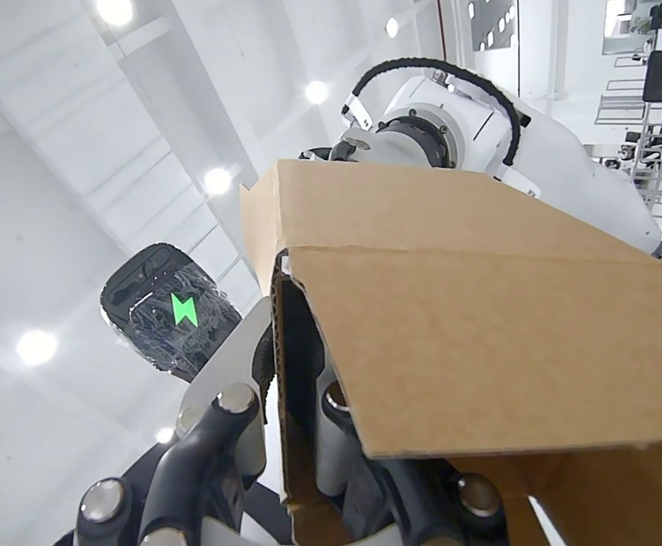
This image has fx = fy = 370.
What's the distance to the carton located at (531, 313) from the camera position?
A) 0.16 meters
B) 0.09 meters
B)
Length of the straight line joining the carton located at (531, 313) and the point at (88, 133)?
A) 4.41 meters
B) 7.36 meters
A)
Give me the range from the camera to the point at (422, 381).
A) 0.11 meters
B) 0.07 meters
B)
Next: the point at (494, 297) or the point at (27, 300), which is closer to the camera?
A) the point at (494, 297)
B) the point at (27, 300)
A)
